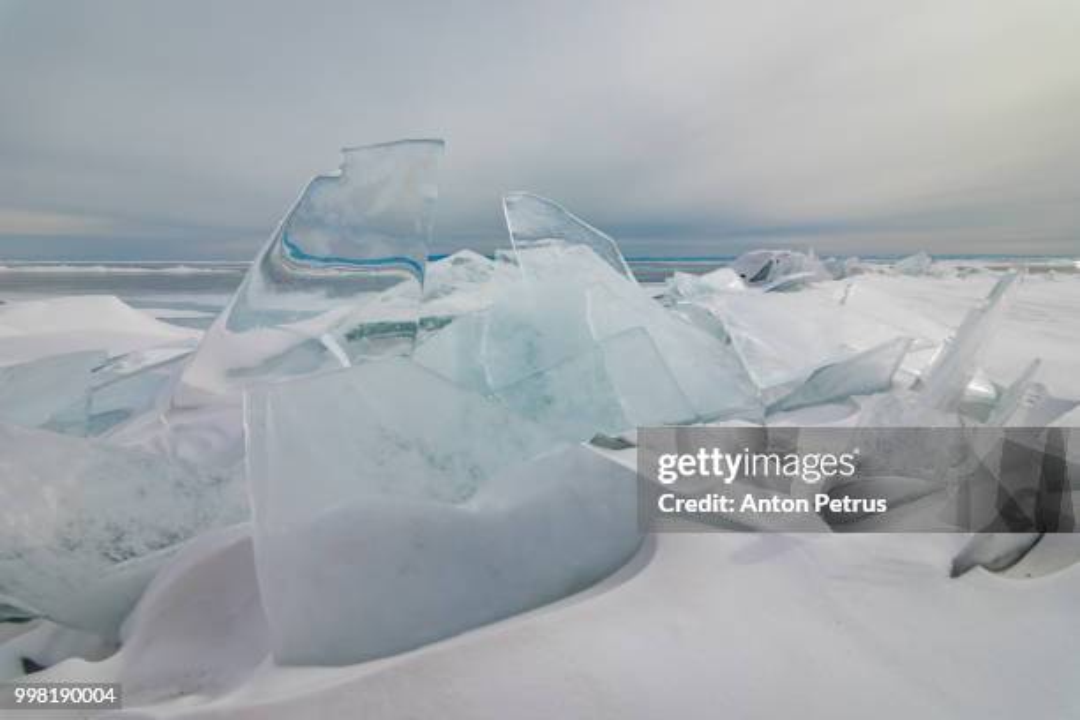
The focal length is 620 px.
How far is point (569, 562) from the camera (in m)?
1.153
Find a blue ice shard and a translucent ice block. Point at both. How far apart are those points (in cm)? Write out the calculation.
Blue ice shard: at (330, 274), depth ≈ 176.8 cm
Translucent ice block: at (415, 512), depth ≈ 113.6 cm
Offset across the image ≈ 63.9 cm
Depth offset = 176.8 - 113.6 = 63.2 cm
Total distance = √(offset across the image² + depth offset²) = √(63.9² + 63.2²) = 89.9 cm
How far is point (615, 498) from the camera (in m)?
1.262
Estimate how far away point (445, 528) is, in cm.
113.5
